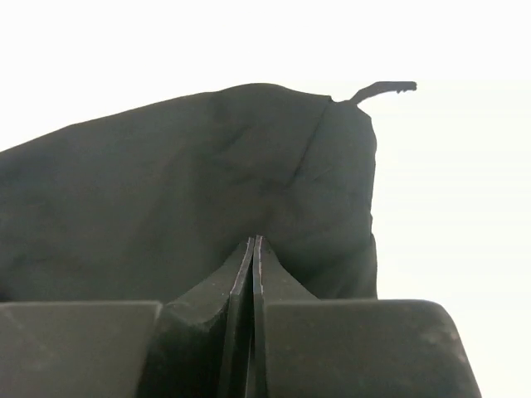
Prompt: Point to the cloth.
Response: (192, 183)

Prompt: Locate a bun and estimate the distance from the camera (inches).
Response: I don't see a bun.

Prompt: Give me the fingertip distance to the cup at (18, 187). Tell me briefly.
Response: I can't spot any cup.

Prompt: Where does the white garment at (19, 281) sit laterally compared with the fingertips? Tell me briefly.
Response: I can't see the white garment here.

